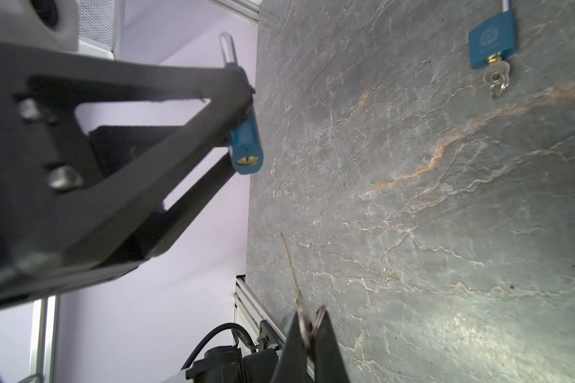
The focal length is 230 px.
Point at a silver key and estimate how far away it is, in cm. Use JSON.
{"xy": [497, 72], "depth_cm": 15.3}
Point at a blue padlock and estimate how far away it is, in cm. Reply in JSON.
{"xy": [246, 151], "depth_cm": 10.5}
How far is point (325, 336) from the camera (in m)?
0.074
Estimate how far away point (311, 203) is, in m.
0.347
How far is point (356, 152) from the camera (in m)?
0.270
